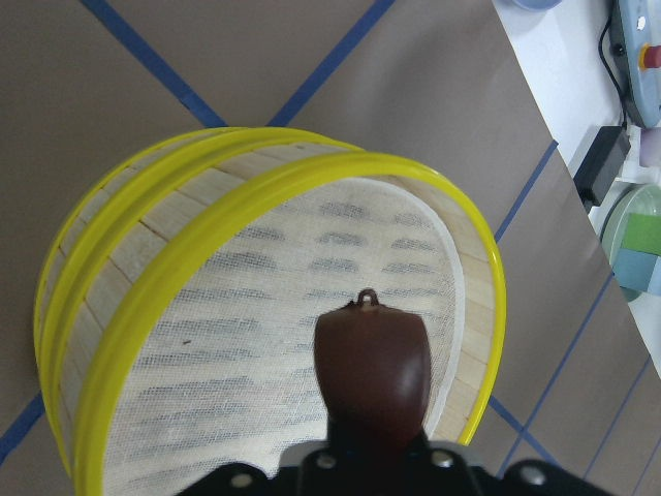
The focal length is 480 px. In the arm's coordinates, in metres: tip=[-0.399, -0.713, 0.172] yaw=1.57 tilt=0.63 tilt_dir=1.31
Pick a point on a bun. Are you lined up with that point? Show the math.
Bun: at (373, 362)
Spot straight below the gripper: (265, 341)
Gap right in the picture ~ -0.010 m, ignoring height (the point only appears right of the landing spot because of the viewpoint)
Gap up in the picture ~ 0.031 m, ignoring height (the point only appears below the landing spot because of the viewpoint)
Picture right, in the arm's axes = (cos(yaw), sin(yaw)) = (cos(1.57), sin(1.57)) = (0.001, 1.000)
Picture up, in the arm's axes = (-sin(yaw), cos(yaw)) = (-1.000, 0.001)
Move = gap right * picture right + gap up * picture up = -0.010 * (0.001, 1.000) + 0.031 * (-1.000, 0.001) = (-0.031, -0.010) m
Goal = tip + move = (-0.399, -0.713) + (-0.031, -0.010) = (-0.430, -0.723) m
Distance to move = sqrt((-0.031)**2 + (-0.010)**2) = 0.033 m
Lined up (within 0.02 m)? 0.033 >= 0.02, so no
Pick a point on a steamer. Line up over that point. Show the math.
Steamer: at (103, 413)
Spot straight below the gripper: (265, 341)
Gap right in the picture ~ -0.072 m
Gap up in the picture ~ 0.005 m, ignoring height (the point only appears below the landing spot because of the viewpoint)
Picture right, in the arm's axes = (cos(yaw), sin(yaw)) = (cos(1.57), sin(1.57)) = (0.001, 1.000)
Picture up, in the arm's axes = (-sin(yaw), cos(yaw)) = (-1.000, 0.001)
Move = gap right * picture right + gap up * picture up = -0.072 * (0.001, 1.000) + 0.005 * (-1.000, 0.001) = (-0.005, -0.072) m
Goal = tip + move = (-0.399, -0.713) + (-0.005, -0.072) = (-0.404, -0.785) m
Distance to move = sqrt((-0.005)**2 + (-0.072)**2) = 0.072 m
Lined up before moving (within 0.02 m)? 0.072 >= 0.02, so no
